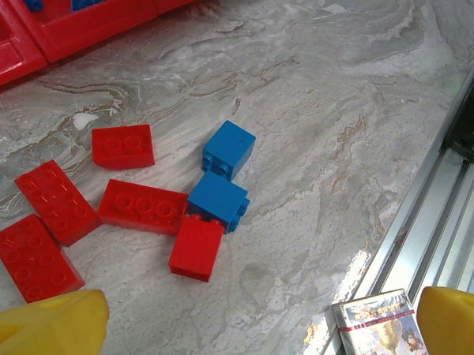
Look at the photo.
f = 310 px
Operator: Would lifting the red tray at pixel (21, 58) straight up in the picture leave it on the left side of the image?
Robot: yes
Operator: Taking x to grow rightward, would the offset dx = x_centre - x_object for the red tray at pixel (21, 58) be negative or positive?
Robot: positive
